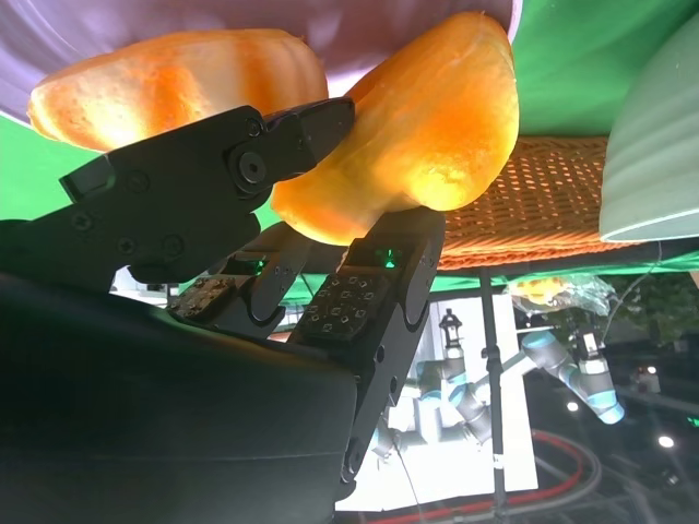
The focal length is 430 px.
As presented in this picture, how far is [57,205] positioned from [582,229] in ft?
1.311

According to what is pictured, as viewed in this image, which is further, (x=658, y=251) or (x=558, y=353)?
(x=558, y=353)

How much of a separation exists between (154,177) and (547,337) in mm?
1636

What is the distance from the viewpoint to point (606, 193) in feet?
0.615

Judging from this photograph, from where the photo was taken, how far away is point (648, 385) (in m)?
4.196

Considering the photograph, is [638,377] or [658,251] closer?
[658,251]

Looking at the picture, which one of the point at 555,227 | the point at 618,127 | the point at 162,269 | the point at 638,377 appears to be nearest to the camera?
the point at 162,269

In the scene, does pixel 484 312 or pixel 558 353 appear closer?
pixel 484 312

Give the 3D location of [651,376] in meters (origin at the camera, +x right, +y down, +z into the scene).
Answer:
(2.935, 1.144, 4.167)

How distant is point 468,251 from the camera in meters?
0.281

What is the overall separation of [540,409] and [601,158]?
16.751ft

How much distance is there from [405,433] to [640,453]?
11.138 ft

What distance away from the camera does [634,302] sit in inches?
133.60

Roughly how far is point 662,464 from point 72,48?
4771 millimetres

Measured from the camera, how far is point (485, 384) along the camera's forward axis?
5.418ft

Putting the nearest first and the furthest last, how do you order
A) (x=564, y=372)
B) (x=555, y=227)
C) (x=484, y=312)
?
(x=555, y=227) < (x=484, y=312) < (x=564, y=372)

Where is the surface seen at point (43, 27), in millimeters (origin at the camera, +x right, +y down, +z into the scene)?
(-105, -78, 141)

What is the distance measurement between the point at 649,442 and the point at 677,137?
5.015m

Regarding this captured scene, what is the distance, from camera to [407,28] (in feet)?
0.534

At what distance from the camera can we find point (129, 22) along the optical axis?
0.142 meters

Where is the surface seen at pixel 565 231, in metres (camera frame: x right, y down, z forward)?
(0.141, -0.020, 0.285)

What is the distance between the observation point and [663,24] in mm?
191

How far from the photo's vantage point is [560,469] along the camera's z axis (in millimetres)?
3906
